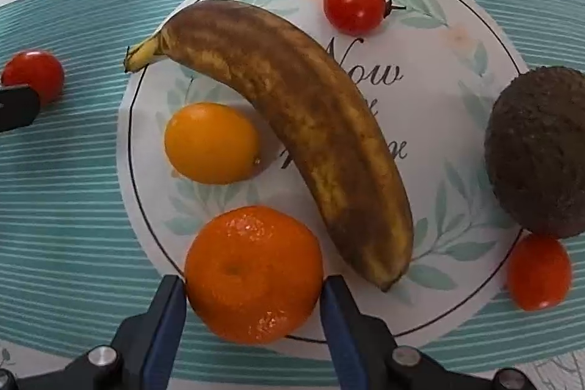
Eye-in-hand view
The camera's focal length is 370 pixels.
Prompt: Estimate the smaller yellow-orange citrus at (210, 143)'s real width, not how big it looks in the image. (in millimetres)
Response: About 38 mm across.

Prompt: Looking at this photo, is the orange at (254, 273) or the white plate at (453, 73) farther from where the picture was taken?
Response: I'd go with the white plate.

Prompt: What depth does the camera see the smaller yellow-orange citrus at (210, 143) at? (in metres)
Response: The depth is 0.130 m.

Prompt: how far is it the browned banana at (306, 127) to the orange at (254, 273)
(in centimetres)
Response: Around 5.0 cm.

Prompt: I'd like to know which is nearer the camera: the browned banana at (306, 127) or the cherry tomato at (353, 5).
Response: Looks like the browned banana.

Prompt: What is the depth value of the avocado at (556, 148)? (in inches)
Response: 3.3 in.

